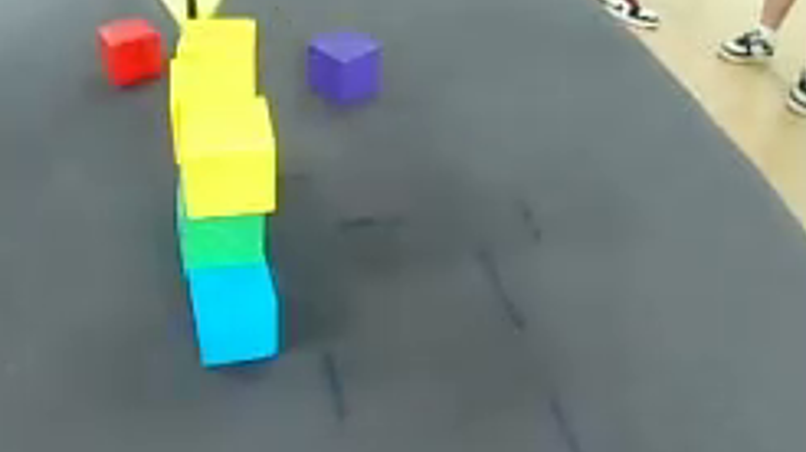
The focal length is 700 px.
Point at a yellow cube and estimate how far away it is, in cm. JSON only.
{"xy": [230, 145], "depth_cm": 21.8}
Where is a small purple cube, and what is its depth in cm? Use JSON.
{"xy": [339, 57], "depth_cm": 37.6}
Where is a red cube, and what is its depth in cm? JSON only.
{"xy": [135, 57], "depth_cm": 39.7}
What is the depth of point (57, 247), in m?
0.310
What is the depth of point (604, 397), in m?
0.256
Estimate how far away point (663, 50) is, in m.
1.984
